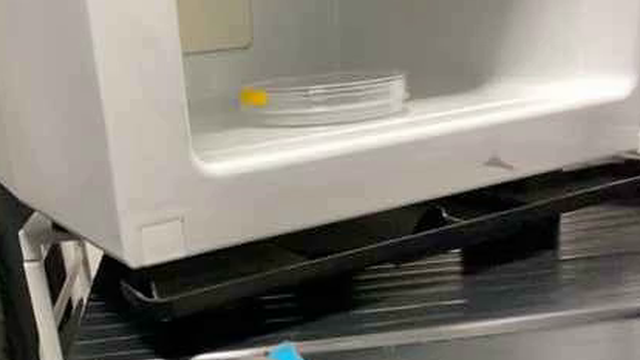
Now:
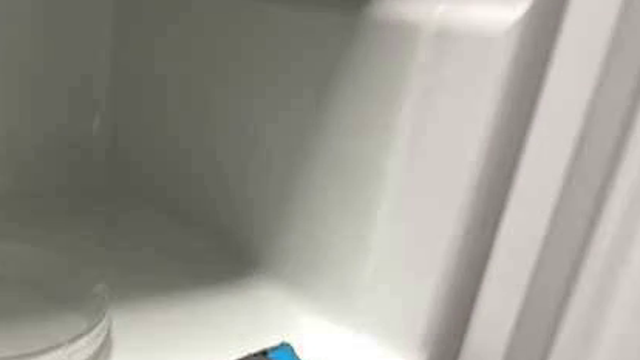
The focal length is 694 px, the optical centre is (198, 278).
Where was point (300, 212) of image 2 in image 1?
[519, 16]
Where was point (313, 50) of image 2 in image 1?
out of view
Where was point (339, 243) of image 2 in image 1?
[555, 22]
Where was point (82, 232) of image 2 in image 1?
hidden
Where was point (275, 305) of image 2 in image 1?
[509, 91]
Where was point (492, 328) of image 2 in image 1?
out of view
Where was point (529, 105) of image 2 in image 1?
out of view
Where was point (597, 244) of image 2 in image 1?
out of view
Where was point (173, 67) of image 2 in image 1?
out of view
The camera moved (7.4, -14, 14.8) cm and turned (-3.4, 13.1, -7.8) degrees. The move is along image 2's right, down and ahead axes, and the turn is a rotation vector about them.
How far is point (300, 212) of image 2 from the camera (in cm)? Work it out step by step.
Match in image 1: (519, 16)
Lens distortion: small
With the camera's turn undone = (519, 16) rotated by (3.4, -13.1, 7.8) degrees = (379, 24)
Shift in y = 24 - 212 = -188 px
Pixels from centre = 24 - 278 = -254 px
Depth = (focal length · move down - pixels from centre · move ahead) / shift = (694 · (-14) - (-254) · 14.8) / (-188) = (-9716 - (-3759.2)) / (-188) = -5956.8 / (-188) = 31.7 cm
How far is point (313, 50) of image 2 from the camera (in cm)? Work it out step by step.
Match in image 1: out of view, so can't triangulate
Depth ≈ 30.0 cm
